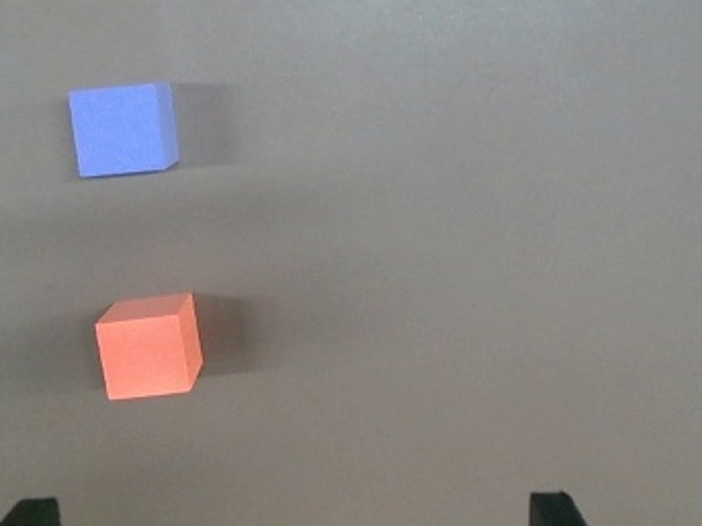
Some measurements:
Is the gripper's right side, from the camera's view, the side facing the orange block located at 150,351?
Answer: no
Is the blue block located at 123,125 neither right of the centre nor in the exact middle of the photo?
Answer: yes
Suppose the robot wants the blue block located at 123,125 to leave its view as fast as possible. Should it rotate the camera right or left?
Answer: right
